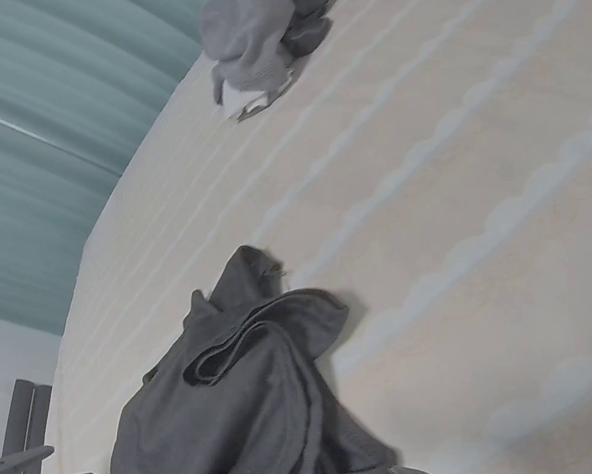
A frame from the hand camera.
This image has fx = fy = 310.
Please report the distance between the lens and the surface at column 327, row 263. 22.1 cm
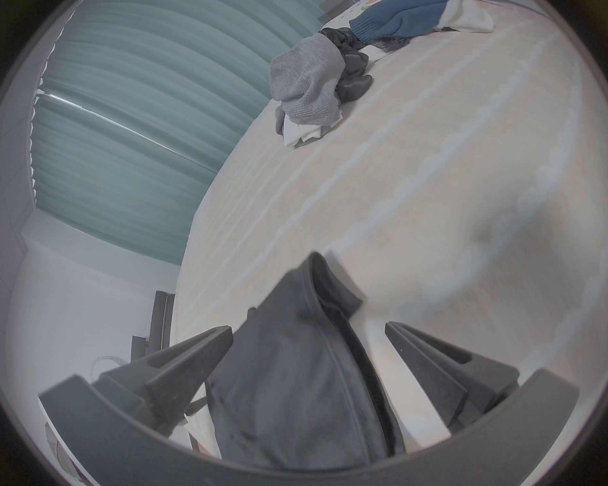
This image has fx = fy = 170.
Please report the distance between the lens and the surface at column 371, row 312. 11.3 cm
